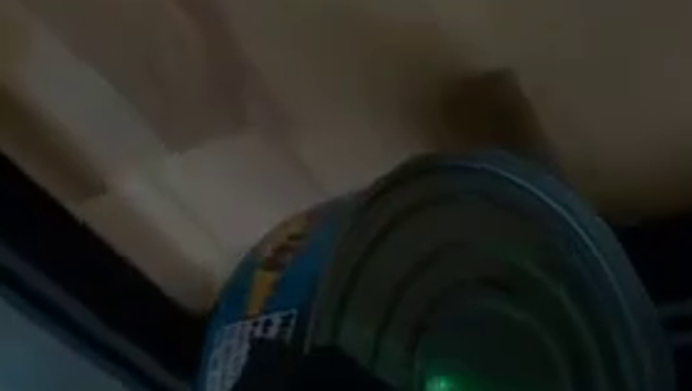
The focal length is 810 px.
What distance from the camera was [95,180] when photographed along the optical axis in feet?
0.576

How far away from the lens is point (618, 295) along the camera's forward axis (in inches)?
5.42

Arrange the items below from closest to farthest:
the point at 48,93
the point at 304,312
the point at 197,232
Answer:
the point at 304,312 → the point at 48,93 → the point at 197,232

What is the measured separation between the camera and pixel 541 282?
13.5 centimetres

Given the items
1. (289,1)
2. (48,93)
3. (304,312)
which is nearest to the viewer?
(304,312)

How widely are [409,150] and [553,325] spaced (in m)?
0.045

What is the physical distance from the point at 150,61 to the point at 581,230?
81 mm

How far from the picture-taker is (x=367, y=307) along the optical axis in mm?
116

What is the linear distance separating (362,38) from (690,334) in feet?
0.312

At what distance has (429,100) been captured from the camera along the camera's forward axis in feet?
0.494

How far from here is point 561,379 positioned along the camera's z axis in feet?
0.439

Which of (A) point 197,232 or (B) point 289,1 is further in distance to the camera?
(A) point 197,232

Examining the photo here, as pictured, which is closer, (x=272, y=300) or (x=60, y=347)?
(x=272, y=300)

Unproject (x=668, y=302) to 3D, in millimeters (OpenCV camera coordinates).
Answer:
(65, 22, 173)

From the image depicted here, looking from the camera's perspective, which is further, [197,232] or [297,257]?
[197,232]

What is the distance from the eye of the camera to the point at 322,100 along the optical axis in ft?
0.500

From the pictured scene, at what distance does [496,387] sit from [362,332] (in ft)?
0.094

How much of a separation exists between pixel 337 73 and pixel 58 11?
0.167 feet

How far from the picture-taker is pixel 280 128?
6.26 inches

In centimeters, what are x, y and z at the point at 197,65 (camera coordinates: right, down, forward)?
(-2.7, -2.4, 14.8)

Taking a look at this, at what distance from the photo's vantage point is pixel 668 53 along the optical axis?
0.455 feet

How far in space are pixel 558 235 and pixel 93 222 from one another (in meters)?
0.108

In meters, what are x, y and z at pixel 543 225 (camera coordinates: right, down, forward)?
(0.031, 0.005, 0.135)
